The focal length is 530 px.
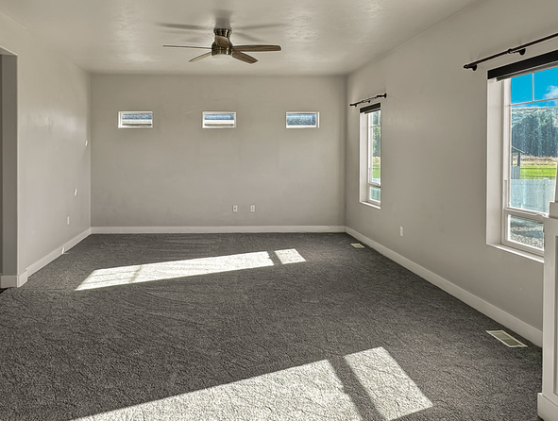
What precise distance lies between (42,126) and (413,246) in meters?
4.51

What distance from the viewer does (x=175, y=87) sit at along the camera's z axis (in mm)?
8790

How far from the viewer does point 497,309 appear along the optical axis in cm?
458

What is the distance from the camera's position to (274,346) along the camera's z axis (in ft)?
12.5

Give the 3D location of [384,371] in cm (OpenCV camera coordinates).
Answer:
(63, 98, 346)

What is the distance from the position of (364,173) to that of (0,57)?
18.1ft

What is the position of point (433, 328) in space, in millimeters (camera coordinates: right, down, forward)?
(1173, 896, 4368)

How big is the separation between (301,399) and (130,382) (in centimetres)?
98

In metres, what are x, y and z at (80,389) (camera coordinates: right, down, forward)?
(-1.12, 1.01, 2.98)

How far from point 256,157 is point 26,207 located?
4471 millimetres

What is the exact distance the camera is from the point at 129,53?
22.3 ft

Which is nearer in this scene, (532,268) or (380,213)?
(532,268)

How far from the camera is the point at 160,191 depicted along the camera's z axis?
29.5 feet

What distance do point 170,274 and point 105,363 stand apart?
2.62 metres

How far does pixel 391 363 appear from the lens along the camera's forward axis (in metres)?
3.59

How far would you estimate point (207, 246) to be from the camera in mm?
7781

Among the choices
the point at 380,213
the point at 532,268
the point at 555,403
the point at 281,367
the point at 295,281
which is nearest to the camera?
the point at 555,403

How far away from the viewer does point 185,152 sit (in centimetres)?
897

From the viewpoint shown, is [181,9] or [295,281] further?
[295,281]

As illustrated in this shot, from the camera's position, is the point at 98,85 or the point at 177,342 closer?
the point at 177,342

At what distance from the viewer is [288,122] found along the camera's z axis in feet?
30.1

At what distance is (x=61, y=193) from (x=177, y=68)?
2.69 m

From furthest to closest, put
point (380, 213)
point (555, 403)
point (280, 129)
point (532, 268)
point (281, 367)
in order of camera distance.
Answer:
point (280, 129) → point (380, 213) → point (532, 268) → point (281, 367) → point (555, 403)
